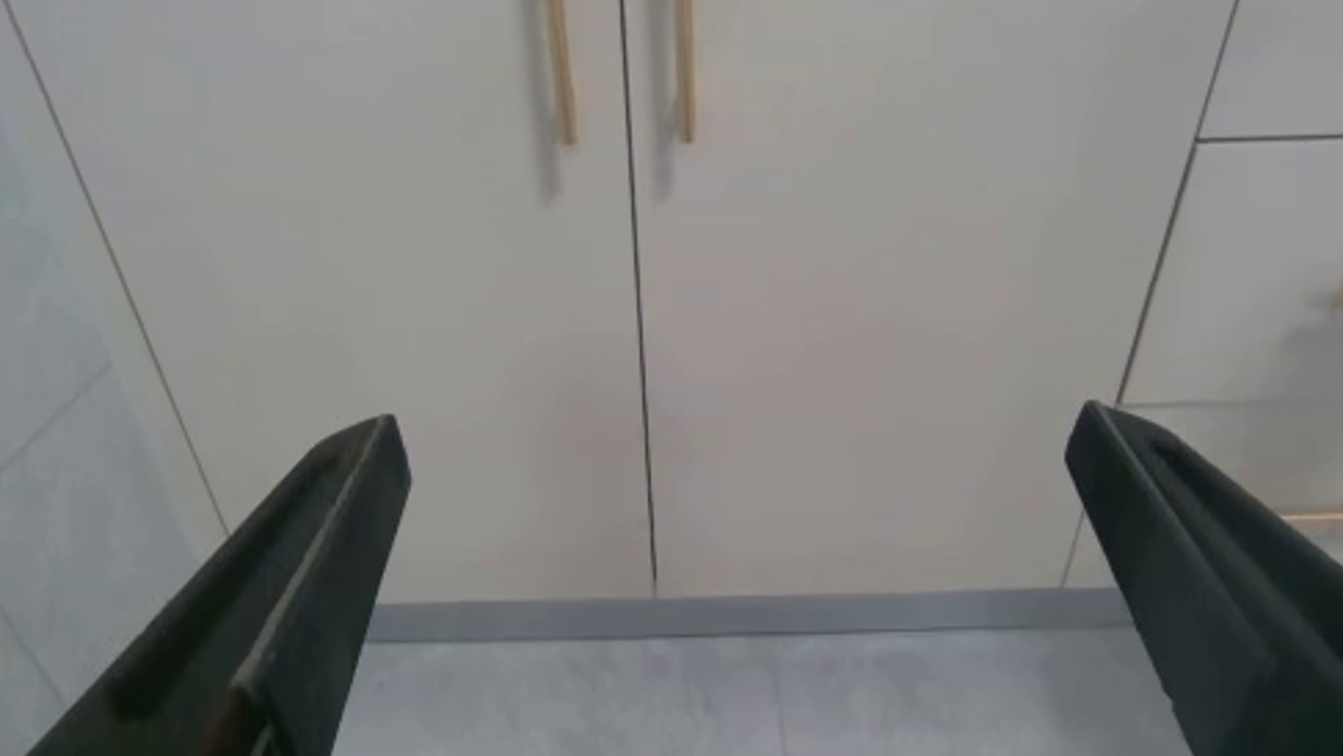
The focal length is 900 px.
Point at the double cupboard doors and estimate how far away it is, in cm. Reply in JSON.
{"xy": [621, 249], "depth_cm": 69.3}
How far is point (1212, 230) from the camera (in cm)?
68.4
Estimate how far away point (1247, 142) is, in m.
0.64
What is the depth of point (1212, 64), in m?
0.61
